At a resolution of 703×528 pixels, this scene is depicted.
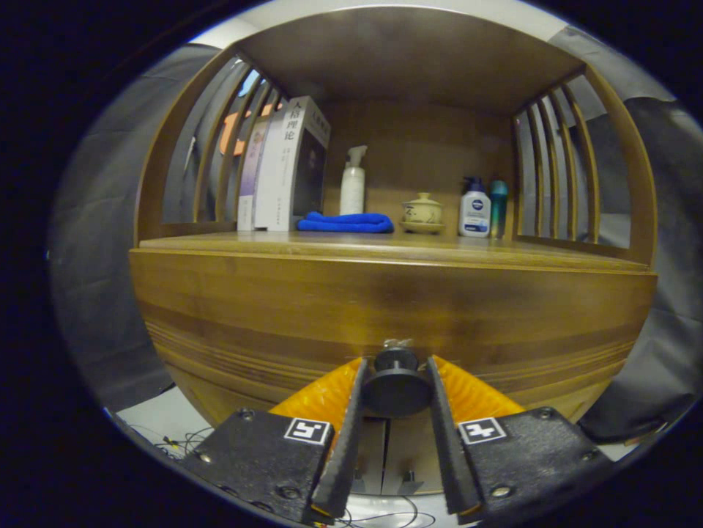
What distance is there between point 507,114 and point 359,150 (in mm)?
386

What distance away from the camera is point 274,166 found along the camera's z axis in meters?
0.333

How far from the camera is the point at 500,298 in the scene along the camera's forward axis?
0.377 ft

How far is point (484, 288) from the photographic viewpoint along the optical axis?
0.381 ft

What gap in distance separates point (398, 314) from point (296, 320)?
6.2 centimetres

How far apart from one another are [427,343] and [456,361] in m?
0.027

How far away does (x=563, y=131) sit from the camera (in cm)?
19.2

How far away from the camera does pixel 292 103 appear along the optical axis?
0.309 metres

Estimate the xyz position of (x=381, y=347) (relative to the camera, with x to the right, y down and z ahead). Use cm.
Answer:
(1.6, 5.8, 13.3)

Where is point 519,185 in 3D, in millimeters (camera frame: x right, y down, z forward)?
(342, -197, 376)

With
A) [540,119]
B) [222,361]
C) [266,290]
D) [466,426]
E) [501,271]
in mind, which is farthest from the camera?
[540,119]

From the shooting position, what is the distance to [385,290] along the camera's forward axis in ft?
0.414

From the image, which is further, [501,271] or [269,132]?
[269,132]

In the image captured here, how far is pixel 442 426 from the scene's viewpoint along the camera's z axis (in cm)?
6.3

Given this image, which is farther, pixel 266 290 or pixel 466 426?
pixel 266 290

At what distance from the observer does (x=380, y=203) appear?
0.471 metres

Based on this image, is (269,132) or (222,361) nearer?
(222,361)

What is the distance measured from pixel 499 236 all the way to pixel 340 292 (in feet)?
1.389

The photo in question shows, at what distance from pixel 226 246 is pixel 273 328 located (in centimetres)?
7.0

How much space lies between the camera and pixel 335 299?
13.2 cm

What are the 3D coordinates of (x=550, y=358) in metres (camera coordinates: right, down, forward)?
(0.145, 0.084, 0.116)

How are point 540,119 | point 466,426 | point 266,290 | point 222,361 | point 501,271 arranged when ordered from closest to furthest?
point 466,426 < point 501,271 < point 266,290 < point 222,361 < point 540,119
